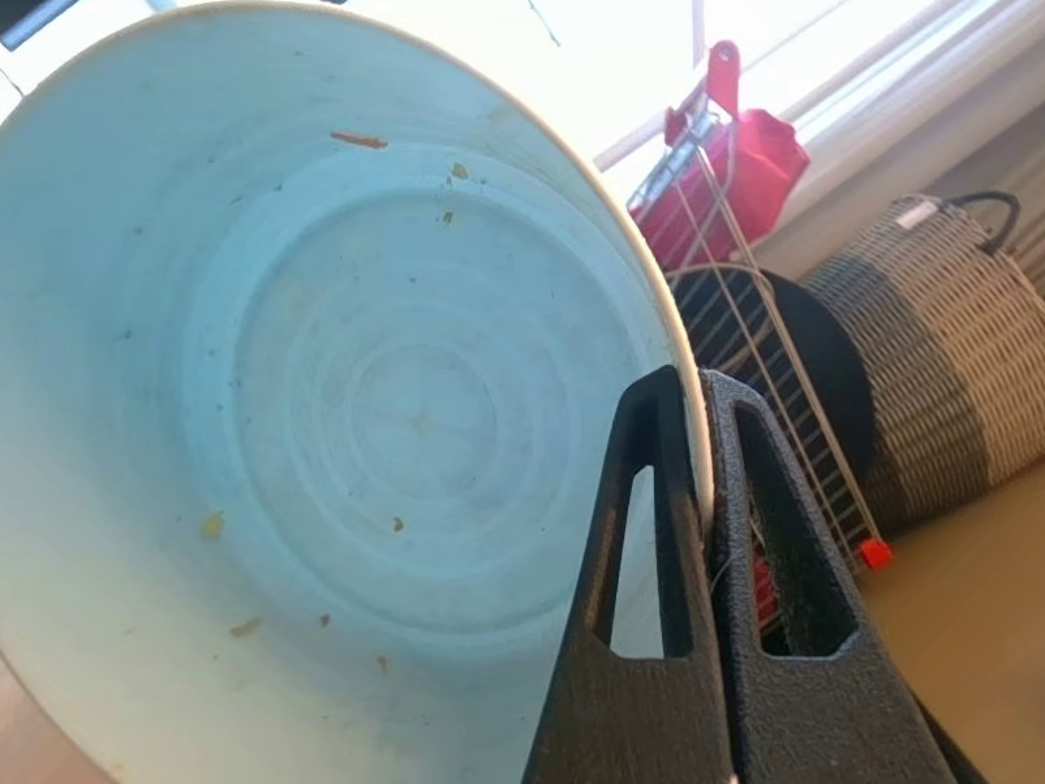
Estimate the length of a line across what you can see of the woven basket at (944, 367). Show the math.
Actual span ≈ 36.7 cm
Endpoints: (881, 220), (995, 484)
Span in the image = √((995 − 881)² + (484 − 220)²) = 288 px
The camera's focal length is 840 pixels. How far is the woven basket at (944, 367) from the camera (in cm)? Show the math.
Distance = focal length × actual span / span in the image = 840 × 36.7 / 288 = 107.0 cm
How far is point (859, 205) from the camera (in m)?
1.131
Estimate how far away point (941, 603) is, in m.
0.994
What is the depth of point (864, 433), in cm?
99.8
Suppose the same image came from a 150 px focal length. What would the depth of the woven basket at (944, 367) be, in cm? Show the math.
Distance = focal length × actual span / span in the image = 150 × 36.7 / 288 = 19.1 cm
